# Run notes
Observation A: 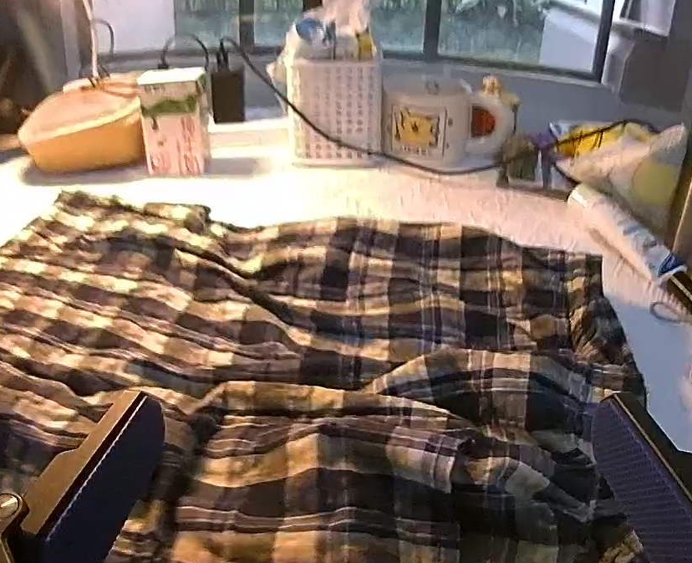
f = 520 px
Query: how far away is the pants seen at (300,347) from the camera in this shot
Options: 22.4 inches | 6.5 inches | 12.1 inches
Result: 12.1 inches
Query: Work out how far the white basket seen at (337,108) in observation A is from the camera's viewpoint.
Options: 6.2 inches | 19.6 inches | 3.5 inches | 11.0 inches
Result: 19.6 inches
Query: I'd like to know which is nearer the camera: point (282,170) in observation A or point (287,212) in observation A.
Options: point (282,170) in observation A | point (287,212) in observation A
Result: point (287,212) in observation A
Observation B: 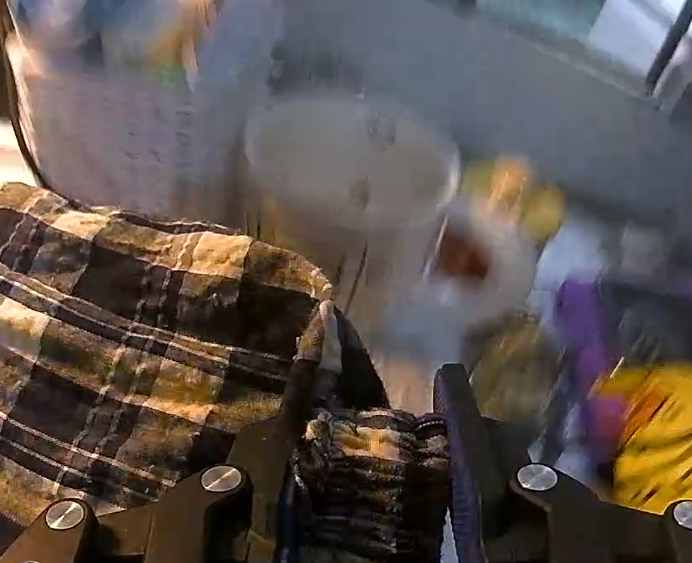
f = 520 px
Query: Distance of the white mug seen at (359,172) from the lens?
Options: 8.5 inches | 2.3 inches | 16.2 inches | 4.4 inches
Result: 8.5 inches
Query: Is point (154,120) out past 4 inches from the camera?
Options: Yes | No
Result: Yes
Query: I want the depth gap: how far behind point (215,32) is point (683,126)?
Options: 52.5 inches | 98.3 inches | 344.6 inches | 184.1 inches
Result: 52.5 inches
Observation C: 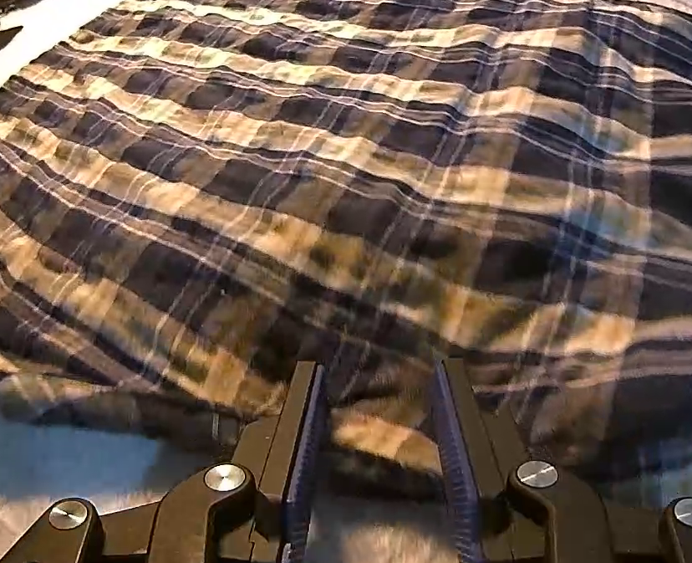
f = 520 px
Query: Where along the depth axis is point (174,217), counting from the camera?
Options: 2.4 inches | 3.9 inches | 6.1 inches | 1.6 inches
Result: 6.1 inches
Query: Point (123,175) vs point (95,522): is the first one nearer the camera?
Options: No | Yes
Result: No
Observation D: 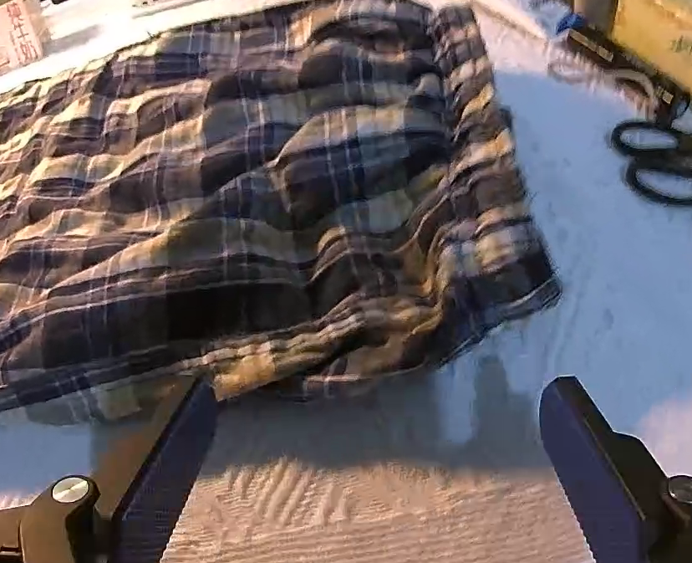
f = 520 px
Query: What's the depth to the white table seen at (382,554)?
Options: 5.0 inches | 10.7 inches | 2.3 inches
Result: 5.0 inches
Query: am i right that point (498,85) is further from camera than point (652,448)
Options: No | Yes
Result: Yes
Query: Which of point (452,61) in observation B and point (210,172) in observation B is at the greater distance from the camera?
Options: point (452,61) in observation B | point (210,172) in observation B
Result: point (452,61) in observation B
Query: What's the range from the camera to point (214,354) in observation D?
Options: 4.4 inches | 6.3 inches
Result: 6.3 inches
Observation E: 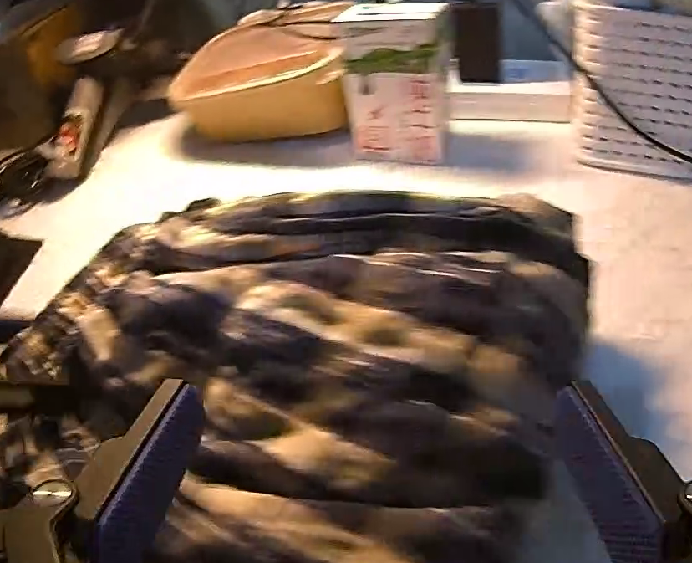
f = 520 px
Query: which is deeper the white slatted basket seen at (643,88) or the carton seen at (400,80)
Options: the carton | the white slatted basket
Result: the carton
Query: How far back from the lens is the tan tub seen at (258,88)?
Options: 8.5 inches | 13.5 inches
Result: 13.5 inches
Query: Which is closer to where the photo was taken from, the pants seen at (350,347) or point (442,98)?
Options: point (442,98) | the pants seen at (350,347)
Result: the pants seen at (350,347)
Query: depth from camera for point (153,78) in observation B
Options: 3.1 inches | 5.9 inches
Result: 5.9 inches
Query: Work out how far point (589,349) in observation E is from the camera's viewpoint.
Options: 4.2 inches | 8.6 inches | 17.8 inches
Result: 8.6 inches
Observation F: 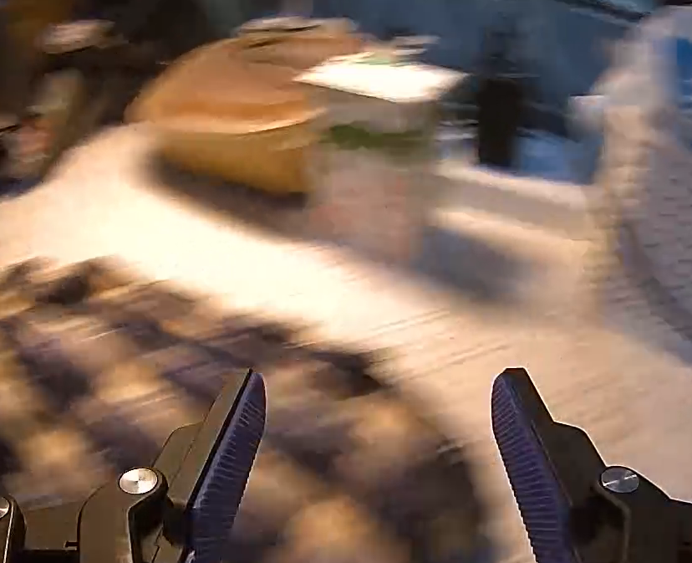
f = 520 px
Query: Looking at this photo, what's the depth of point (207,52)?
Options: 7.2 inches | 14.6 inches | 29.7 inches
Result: 14.6 inches
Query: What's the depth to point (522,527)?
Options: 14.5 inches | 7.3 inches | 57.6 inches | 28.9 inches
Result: 7.3 inches
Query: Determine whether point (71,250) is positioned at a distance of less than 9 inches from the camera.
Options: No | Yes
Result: No
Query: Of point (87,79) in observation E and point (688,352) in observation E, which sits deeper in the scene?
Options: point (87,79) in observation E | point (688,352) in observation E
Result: point (87,79) in observation E
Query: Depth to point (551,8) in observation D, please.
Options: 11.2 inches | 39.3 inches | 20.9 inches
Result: 11.2 inches
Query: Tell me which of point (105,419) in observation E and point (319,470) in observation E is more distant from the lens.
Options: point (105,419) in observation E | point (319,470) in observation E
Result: point (105,419) in observation E
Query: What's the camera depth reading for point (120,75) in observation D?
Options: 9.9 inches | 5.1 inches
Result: 9.9 inches
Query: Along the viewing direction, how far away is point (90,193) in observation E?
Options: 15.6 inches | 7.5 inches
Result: 15.6 inches
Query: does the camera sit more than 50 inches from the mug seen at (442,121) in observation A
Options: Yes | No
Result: No
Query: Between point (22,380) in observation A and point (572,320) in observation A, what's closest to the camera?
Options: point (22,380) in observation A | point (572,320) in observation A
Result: point (22,380) in observation A
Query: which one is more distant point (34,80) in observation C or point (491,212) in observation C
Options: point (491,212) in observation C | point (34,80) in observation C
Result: point (34,80) in observation C
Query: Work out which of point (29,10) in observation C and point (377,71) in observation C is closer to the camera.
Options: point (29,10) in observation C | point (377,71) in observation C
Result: point (377,71) in observation C
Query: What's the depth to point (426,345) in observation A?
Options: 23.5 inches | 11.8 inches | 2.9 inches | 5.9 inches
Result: 11.8 inches
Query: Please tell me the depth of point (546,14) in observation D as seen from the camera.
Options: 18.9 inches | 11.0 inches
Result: 11.0 inches
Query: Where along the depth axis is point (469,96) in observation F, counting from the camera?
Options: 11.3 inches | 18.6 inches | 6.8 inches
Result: 11.3 inches
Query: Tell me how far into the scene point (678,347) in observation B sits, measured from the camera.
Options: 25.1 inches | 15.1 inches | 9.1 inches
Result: 9.1 inches
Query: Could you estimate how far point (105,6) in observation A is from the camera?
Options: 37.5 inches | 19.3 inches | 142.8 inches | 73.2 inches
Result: 73.2 inches
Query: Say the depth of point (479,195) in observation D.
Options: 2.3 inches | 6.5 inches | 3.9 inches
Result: 6.5 inches
